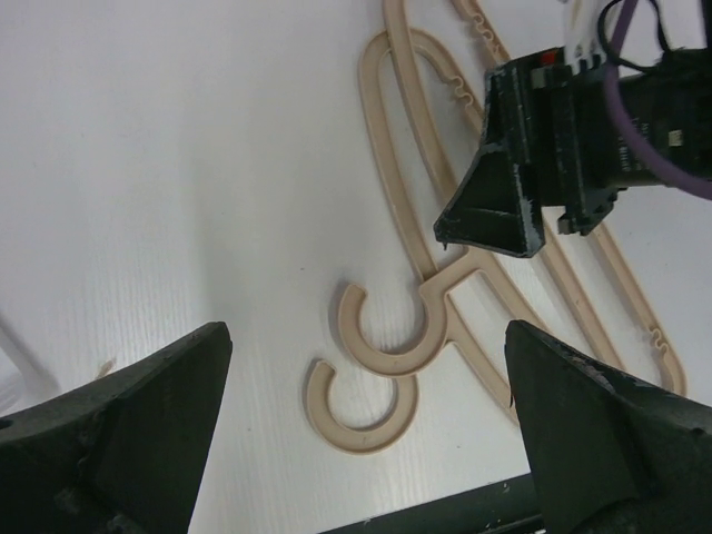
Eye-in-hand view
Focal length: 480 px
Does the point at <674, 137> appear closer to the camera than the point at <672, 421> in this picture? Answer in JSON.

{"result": false}

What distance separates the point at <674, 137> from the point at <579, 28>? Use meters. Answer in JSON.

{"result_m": 0.074}

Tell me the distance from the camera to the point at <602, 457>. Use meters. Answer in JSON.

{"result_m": 0.085}

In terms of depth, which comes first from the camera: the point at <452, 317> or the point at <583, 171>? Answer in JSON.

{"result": "point at <583, 171>"}

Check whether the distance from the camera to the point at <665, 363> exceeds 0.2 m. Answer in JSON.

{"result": true}

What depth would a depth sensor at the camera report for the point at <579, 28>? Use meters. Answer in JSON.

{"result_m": 0.236}

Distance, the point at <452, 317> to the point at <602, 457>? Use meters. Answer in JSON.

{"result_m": 0.267}

